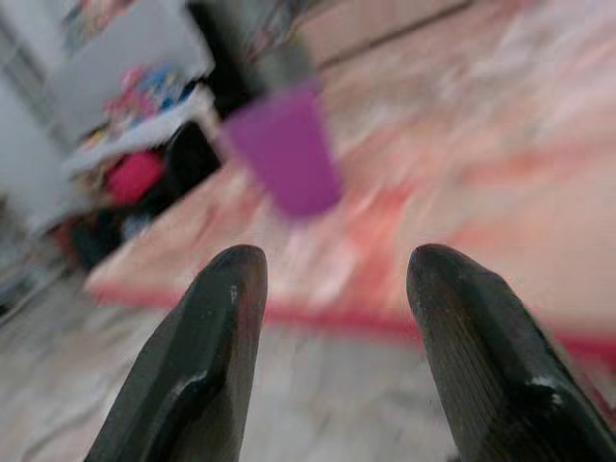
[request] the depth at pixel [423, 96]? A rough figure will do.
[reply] 46 cm
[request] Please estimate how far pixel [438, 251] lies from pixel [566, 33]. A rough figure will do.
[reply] 46 cm
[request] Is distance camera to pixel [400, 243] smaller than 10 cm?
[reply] no
